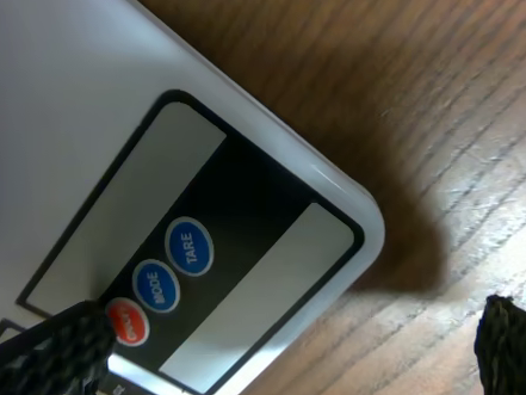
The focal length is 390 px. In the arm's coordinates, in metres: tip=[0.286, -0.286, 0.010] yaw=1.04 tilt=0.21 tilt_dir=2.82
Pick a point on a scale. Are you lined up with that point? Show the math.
Scale: pixel (121, 189)
Where the gripper would land: (294, 321)
Gap right in the image: about -0.037 m
Gap up in the image: about 0.035 m
Image right, in the arm's axes = (cos(yaw), sin(yaw)) = (cos(1.04), sin(1.04)) = (0.506, 0.862)
Image up, in the arm's axes = (-sin(yaw), cos(yaw)) = (-0.862, 0.506)
Move = gap right * image right + gap up * image up = -0.037 * (0.506, 0.862) + 0.035 * (-0.862, 0.506) = (-0.049, -0.014) m
Target = tip + move = (0.286, -0.286) + (-0.049, -0.014) = (0.237, -0.300) m
Length of the move = sqrt((-0.049)^2 + (-0.014)^2) = 0.051 m
Lined up (within 0.02 m)? 0.051 >= 0.02, so no
